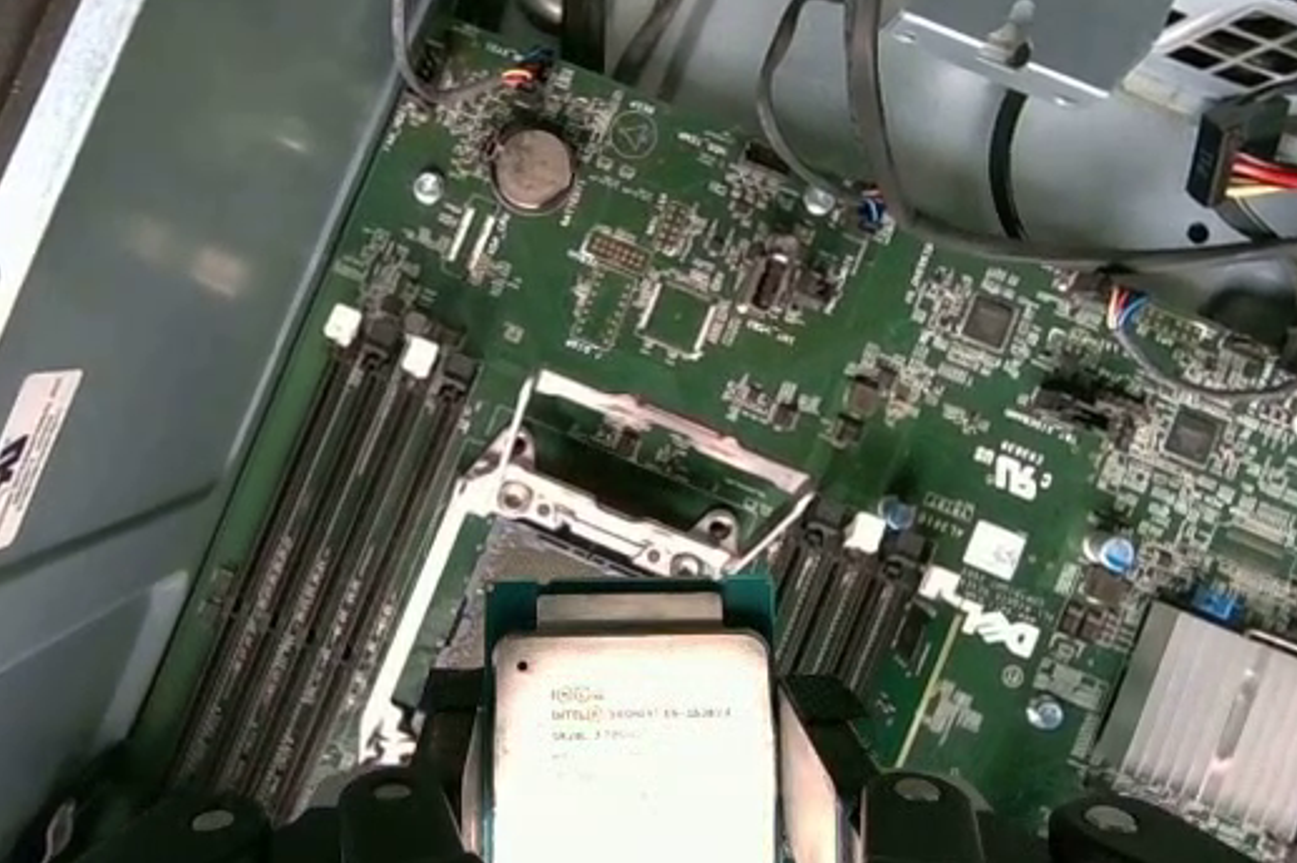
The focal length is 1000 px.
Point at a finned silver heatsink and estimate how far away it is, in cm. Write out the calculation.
Pixel: (1222, 723)
Edges: (1190, 804), (1254, 640)
Apparent span = sqrt((1254 - 1190)**2 + (804 - 640)**2) = 176 px
Real span ~ 4.2 cm
Depth = focal length * real span / apparent span = 1000 * 4.2 / 176 = 23.9 cm
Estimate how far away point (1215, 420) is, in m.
0.250
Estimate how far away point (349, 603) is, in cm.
25.3
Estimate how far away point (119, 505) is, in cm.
19.3
